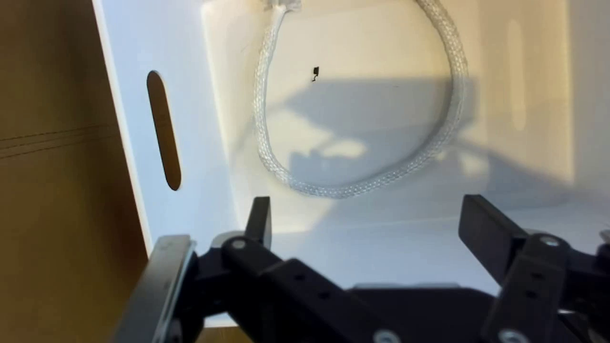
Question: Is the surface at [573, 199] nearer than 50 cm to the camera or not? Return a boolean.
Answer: True

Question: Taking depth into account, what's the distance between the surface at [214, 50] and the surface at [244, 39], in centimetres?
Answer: Straight line: 3.4 cm.

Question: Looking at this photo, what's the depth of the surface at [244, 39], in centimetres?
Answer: Close to 37.0 cm.

